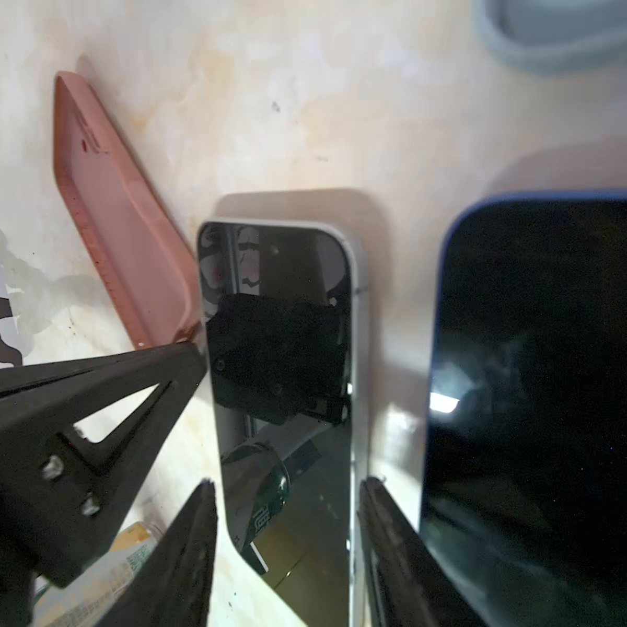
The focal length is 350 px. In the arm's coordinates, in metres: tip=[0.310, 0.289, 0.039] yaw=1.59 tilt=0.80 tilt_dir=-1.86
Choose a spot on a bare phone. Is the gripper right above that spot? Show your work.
Bare phone: at (281, 273)
Spot straight below the gripper: (331, 469)
Gap right in the picture ≈ -0.018 m
Gap up in the picture ≈ 0.055 m
Picture right, in the arm's axes = (cos(yaw), sin(yaw)) = (cos(1.59), sin(1.59)) = (-0.019, 1.000)
Picture up, in the arm's axes = (-sin(yaw), cos(yaw)) = (-1.000, -0.019)
Move = gap right * picture right + gap up * picture up = -0.018 * (-0.019, 1.000) + 0.055 * (-1.000, -0.019) = (-0.055, -0.019) m
New position = tip + move = (0.310, 0.289) + (-0.055, -0.019) = (0.255, 0.270) m
Length of the move = sqrt((-0.055)^2 + (-0.019)^2) = 0.058 m
Lined up (within 0.02 m)? 0.058 >= 0.02, so no
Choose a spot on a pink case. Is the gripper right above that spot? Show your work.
Pink case: at (135, 244)
Spot straight below the gripper: (331, 469)
Gap right in the picture ≈ -0.135 m
Gap up in the picture ≈ 0.055 m
Picture right, in the arm's axes = (cos(yaw), sin(yaw)) = (cos(1.59), sin(1.59)) = (-0.019, 1.000)
Picture up, in the arm's axes = (-sin(yaw), cos(yaw)) = (-1.000, -0.019)
Move = gap right * picture right + gap up * picture up = -0.135 * (-0.019, 1.000) + 0.055 * (-1.000, -0.019) = (-0.052, -0.136) m
New position = tip + move = (0.310, 0.289) + (-0.052, -0.136) = (0.258, 0.153) m
Length of the move = sqrt((-0.052)^2 + (-0.136)^2) = 0.146 m
Lined up (within 0.02 m)? 0.146 >= 0.02, so no
